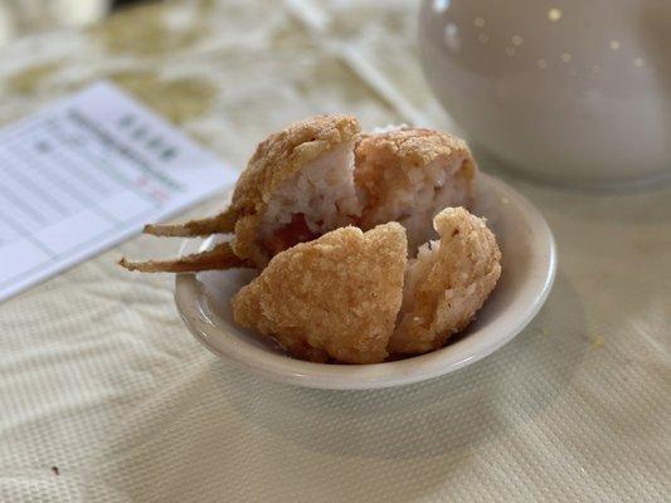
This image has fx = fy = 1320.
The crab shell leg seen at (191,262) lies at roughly 411 millimetres from the camera.
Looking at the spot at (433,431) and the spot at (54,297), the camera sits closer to the spot at (433,431).
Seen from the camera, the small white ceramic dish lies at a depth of 374 millimetres.
